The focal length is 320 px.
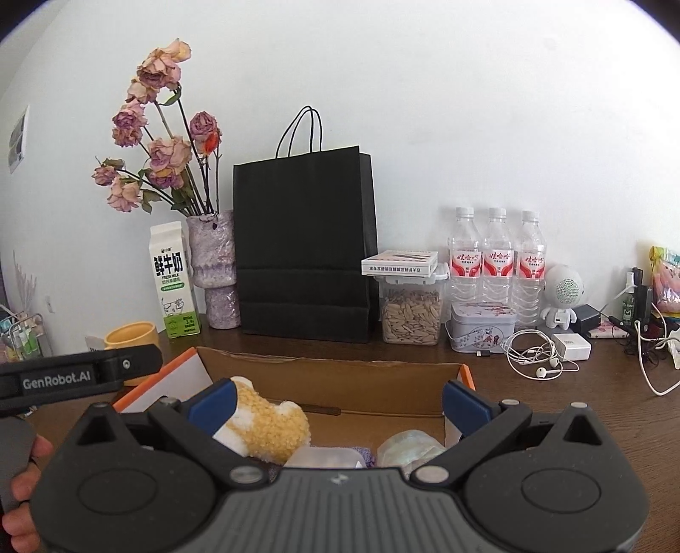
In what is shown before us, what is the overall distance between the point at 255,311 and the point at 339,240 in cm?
22.0

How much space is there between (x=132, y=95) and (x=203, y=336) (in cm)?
51.3

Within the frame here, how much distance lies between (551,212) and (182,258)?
2.377ft

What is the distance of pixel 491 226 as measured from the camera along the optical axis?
1.676 feet

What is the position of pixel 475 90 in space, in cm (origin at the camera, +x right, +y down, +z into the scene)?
(25.3, -40.6, 45.2)

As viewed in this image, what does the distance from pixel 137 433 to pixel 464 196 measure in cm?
59.1

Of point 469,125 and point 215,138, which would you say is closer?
point 215,138

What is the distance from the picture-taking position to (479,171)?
19.90 inches

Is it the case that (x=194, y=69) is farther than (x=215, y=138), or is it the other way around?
(x=194, y=69)

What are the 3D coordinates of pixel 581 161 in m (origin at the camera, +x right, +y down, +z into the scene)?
(0.467, -0.284, 0.432)

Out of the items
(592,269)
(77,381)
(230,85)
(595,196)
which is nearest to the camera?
(77,381)

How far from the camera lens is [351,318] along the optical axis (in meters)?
0.537

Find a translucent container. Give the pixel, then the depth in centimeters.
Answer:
(325, 457), 22.4 centimeters

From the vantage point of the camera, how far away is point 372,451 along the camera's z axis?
290 mm

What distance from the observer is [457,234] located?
1.741 ft

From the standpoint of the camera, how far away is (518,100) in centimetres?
43.4

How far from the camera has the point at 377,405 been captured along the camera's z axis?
344 mm

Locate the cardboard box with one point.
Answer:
(332, 374)

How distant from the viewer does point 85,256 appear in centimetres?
88.0
